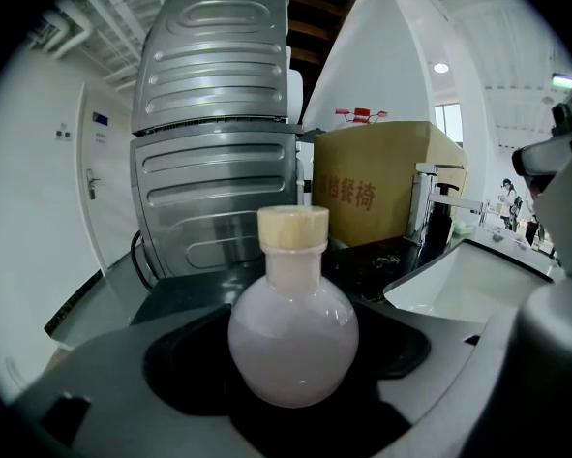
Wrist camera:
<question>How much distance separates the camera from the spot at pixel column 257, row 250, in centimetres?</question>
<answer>Maybe 47.4 cm.</answer>
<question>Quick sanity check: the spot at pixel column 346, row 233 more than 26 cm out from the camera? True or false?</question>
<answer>True</answer>
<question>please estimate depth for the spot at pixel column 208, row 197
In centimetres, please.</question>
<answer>38.4 cm.</answer>
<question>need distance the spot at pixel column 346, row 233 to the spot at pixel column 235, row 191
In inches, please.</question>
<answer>That's roughly 17.0 in.</answer>
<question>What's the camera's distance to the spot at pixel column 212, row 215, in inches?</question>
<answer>Looks like 15.8 in.</answer>
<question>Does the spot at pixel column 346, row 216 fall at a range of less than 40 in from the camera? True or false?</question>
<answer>True</answer>
